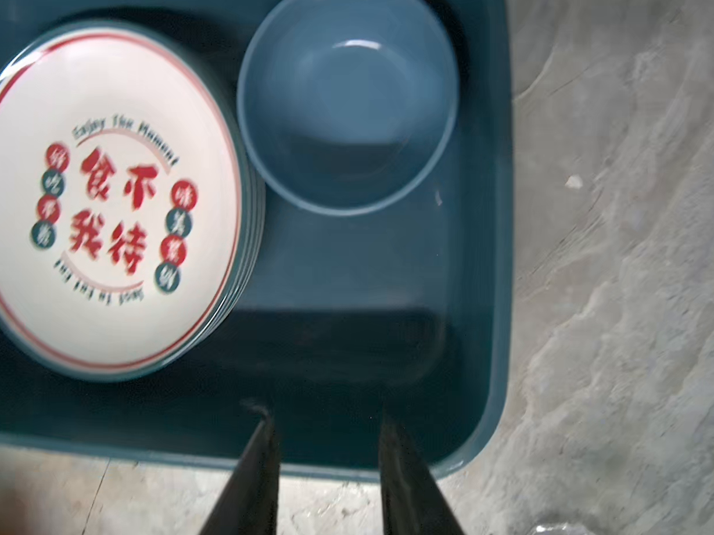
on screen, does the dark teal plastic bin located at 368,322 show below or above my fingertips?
above
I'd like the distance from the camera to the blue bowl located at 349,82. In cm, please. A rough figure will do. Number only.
24
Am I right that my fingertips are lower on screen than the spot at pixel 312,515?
no
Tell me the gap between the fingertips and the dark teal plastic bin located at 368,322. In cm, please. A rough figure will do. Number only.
16
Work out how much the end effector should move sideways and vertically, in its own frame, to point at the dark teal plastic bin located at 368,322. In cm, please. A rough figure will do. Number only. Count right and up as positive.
+3, -8
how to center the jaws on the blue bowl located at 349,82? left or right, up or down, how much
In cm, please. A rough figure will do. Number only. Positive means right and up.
+2, +5
